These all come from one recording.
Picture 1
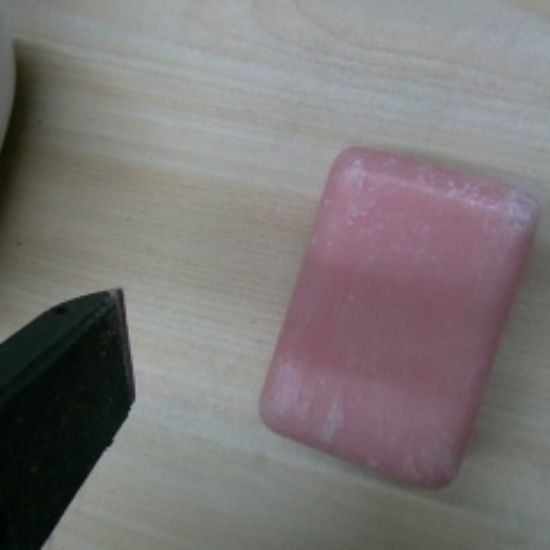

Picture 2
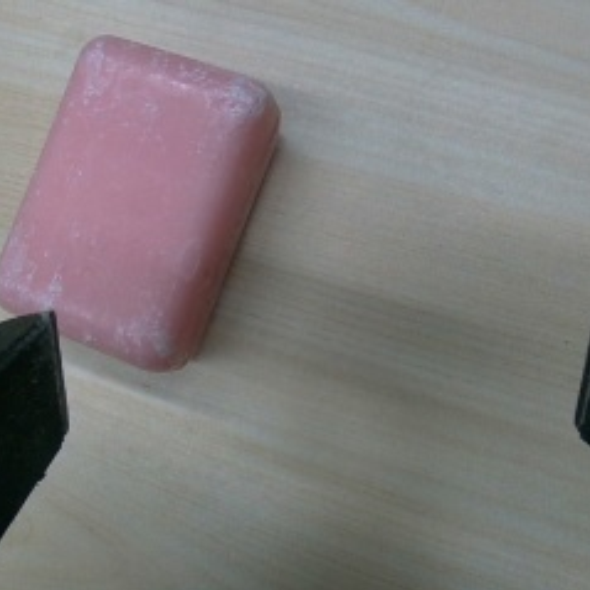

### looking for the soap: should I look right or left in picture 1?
Right

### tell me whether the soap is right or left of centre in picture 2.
Left

